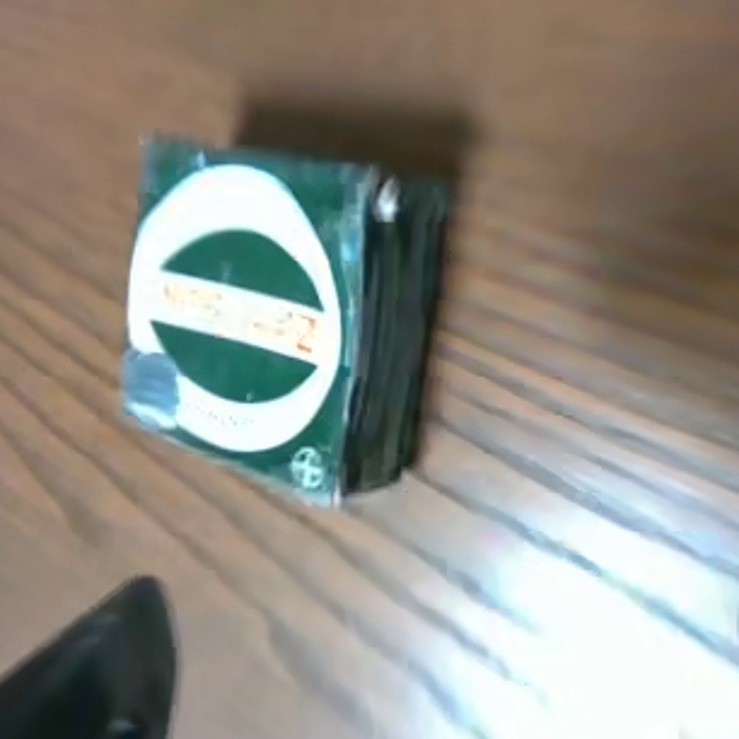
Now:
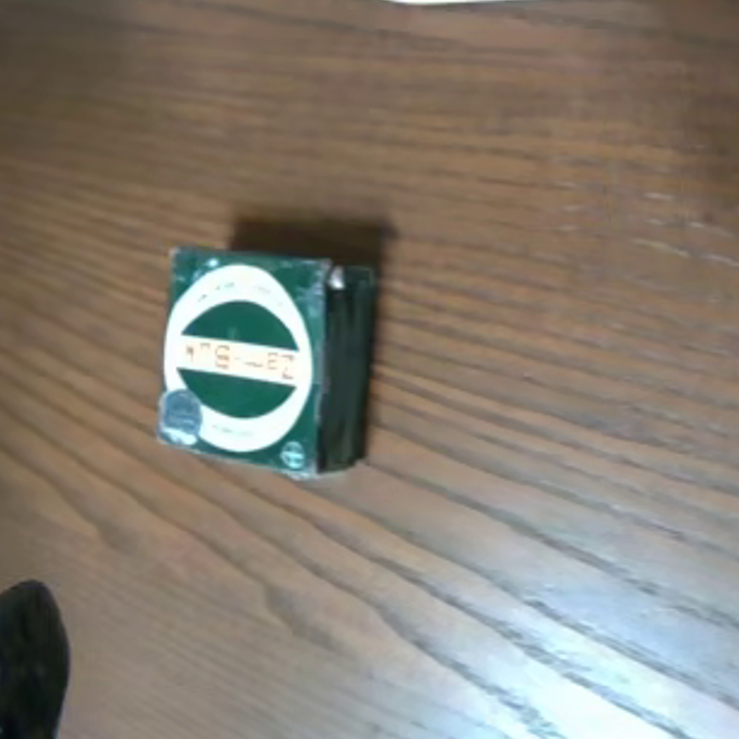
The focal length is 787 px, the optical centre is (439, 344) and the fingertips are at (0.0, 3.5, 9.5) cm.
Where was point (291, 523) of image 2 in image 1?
[306, 543]
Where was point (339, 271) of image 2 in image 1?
[391, 189]
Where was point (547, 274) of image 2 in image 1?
[723, 213]
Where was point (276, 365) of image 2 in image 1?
[289, 330]
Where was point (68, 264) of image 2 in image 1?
[28, 154]
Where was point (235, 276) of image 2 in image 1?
[234, 189]
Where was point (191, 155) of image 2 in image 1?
out of view
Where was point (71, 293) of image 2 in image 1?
[31, 195]
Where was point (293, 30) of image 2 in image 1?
out of view
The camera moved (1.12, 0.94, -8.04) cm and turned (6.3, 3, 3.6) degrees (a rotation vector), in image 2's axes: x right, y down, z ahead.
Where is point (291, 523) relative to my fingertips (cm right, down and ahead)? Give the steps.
Same point in image 1: (306, 543)
Lens distortion: small
With the camera's turn undone = (306, 543) rotated by (-6.3, -3, -3.6) degrees = (274, 650)
Parallax in y = 650 - 523 = 127 px
Pixels from centre = 650 - 344 = 306 px
Depth = (focal length * move down - pixels from centre * move ahead) / parallax = (787 * 0.94 - 306 * (-8.04)) / 127 = (739.78 - (-2460.24)) / 127 = 3200.02 / 127 = 25.2 cm
Right of the camera = (x - centre x) * depth / focal length = (291 - 439) * 25.2 / 787 = -4.7 cm
Down from the camera = (y - centre y) * depth / focal length = (523 - 344) * 25.2 / 787 = 5.7 cm
Offset = (right, down, depth) - fingertips = (-4.7, 5.7, 25.2) - (0.0, 3.5, 9.5) = (-4.7, 2.2, 15.7) cm
Between the fingers? no
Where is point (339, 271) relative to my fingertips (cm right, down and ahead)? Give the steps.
Same point in image 1: (391, 189)
Lens distortion: small
With the camera's turn undone = (391, 189) rotated by (-6.3, -3, -3.6) degrees = (344, 281)
Parallax in y = 281 - 271 = 10 px
Pixels from centre = 281 - 344 = -63 px
Depth = (focal length * move down - pixels from centre * move ahead) / parallax = (787 * 0.94 - (-63) * (-8.04)) / 10 = (739.78 - 506.52) / 10 = 233.26 / 10 = 23.3 cm
Right of the camera = (x - centre x) * depth / focal length = (339 - 439) * 23.3 / 787 = -3.0 cm
Down from the camera = (y - centre y) * depth / focal length = (271 - 344) * 23.3 / 787 = -2.2 cm
Offset = (right, down, depth) - fingertips = (-3.0, -2.2, 23.3) - (0.0, 3.5, 9.5) = (-3.0, -5.7, 13.8) cm
Between the fingers? no
